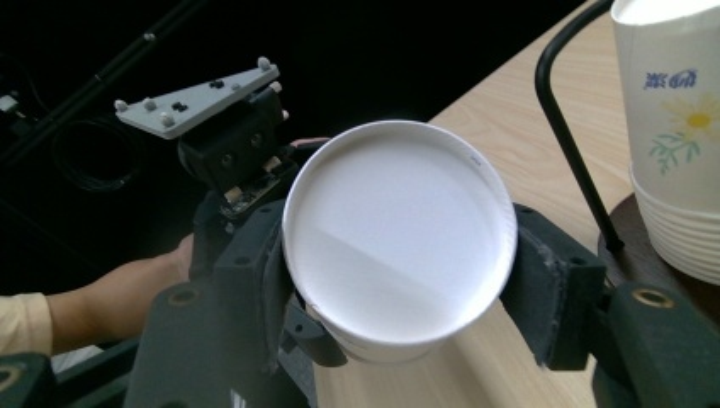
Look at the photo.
To grasp the paper cup at pixel (401, 225), the gripper must open about 52 mm.
